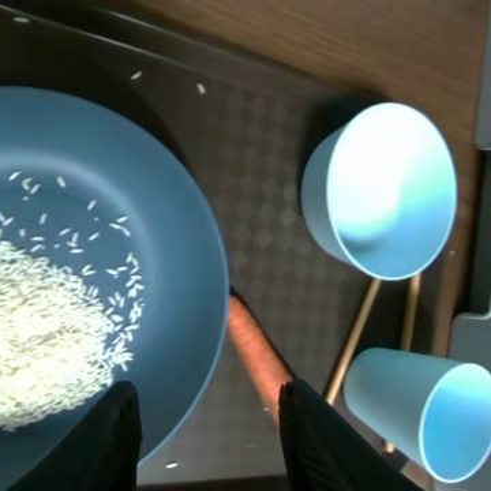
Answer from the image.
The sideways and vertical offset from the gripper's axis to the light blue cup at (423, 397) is 5.1 inches right and 5.1 inches down.
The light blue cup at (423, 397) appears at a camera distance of 10.6 inches.
